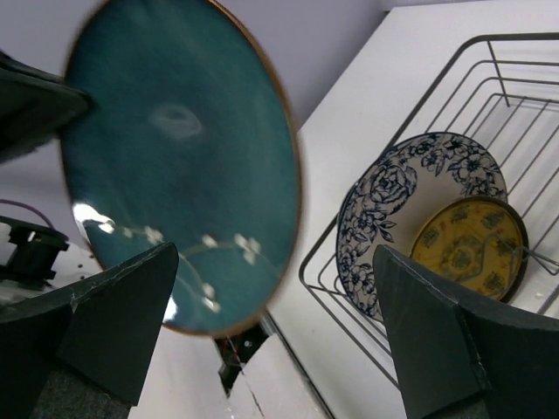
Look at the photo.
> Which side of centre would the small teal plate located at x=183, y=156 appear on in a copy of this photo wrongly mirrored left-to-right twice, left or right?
Left.
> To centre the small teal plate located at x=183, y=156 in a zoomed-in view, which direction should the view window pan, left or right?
Left.
